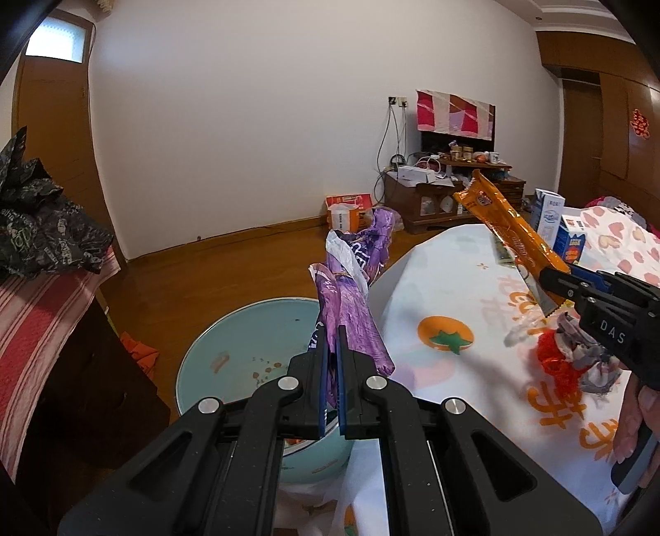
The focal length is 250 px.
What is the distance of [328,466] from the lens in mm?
250

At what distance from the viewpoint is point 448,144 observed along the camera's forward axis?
1891 mm

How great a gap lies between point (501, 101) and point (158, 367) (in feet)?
12.269

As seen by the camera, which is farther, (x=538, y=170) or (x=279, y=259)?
(x=538, y=170)

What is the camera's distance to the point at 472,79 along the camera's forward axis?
1.714 metres

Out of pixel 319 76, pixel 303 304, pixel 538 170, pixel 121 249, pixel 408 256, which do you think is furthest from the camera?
pixel 538 170

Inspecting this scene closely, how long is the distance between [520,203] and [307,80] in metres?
2.425

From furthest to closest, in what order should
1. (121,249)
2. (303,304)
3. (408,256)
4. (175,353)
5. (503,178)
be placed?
(503,178) > (121,249) > (175,353) > (408,256) > (303,304)

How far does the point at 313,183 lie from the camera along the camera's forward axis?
1984 mm

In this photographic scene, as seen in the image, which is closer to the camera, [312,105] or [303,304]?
[303,304]

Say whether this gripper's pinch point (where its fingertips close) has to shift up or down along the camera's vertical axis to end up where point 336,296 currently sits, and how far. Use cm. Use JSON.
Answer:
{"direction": "up", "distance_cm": 2.0}

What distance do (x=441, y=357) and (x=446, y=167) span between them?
6.409 feet

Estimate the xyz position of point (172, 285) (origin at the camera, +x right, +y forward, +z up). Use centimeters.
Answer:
(-110.4, 153.9, -9.7)

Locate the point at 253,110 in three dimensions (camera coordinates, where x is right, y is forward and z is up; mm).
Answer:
(-568, 1552, 1193)

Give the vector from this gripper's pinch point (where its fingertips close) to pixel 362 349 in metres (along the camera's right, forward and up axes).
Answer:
(0.018, 0.002, -0.007)

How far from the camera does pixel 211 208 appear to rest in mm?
1860

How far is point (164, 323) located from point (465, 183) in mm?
2347

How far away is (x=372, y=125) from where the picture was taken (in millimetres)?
1831

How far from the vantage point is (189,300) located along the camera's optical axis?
1.387 m

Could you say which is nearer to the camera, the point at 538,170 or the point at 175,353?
the point at 175,353

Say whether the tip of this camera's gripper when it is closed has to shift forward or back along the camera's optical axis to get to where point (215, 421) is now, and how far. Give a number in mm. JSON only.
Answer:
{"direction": "back", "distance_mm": 73}

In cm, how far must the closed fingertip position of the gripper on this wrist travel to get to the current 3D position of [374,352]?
2.6

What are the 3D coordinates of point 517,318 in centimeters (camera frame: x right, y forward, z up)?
(24.4, 26.3, -6.2)

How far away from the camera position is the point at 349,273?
0.167 m

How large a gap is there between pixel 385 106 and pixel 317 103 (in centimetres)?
57.3

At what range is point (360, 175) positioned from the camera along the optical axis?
204.1 cm

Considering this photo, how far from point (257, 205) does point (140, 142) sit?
1.165 metres
